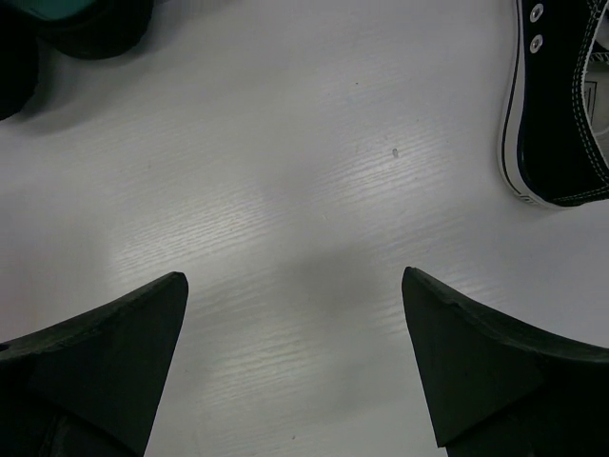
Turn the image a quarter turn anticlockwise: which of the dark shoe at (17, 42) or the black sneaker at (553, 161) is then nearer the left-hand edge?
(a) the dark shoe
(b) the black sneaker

a

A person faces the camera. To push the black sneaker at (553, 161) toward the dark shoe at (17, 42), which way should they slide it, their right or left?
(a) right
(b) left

a

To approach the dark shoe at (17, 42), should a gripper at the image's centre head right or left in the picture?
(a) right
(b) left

b

